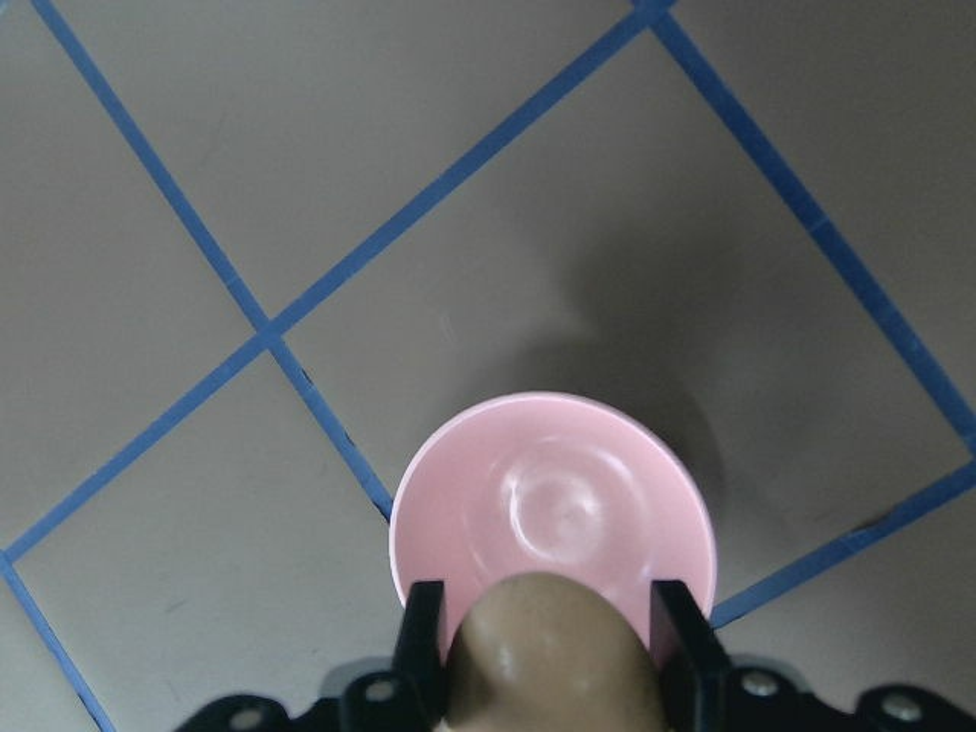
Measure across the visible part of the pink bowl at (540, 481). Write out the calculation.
Actual size ≈ 13.5 cm
Edges: (392, 516), (708, 519)
Size in the image = sqrt((708 - 392)^2 + (519 - 516)^2) = 316 px
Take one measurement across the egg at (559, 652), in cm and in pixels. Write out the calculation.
Actual size ≈ 3.8 cm
Edges: (449, 652), (647, 652)
Size in the image = 647 - 449 = 198 px
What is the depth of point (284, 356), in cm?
37.6
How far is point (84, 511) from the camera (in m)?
0.42
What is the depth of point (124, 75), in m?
0.38
